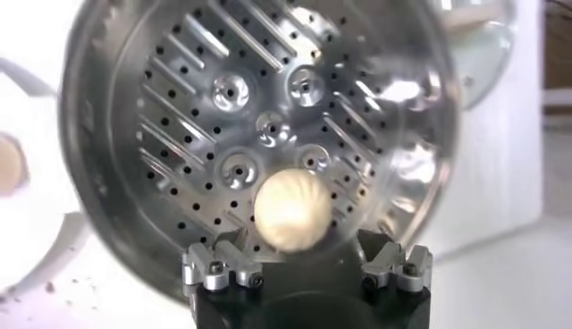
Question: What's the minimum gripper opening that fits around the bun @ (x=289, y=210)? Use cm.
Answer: 7.3 centimetres.

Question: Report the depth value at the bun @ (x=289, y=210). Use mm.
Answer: 264 millimetres.

